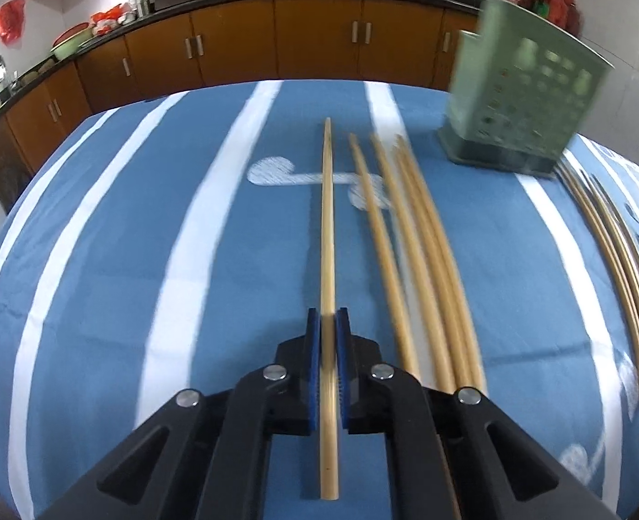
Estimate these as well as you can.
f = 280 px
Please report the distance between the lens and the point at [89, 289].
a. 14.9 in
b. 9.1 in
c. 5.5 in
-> c. 5.5 in
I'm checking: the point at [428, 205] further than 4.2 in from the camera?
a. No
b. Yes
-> b. Yes
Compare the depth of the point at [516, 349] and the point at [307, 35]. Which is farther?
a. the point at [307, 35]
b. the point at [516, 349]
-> a. the point at [307, 35]
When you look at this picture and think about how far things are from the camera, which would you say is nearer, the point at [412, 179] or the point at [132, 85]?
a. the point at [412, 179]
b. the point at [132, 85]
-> a. the point at [412, 179]
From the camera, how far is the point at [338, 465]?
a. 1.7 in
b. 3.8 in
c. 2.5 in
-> b. 3.8 in
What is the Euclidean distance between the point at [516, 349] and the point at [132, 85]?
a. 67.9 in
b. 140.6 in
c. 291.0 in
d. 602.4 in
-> a. 67.9 in
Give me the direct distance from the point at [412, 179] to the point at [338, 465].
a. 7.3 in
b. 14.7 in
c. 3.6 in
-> a. 7.3 in
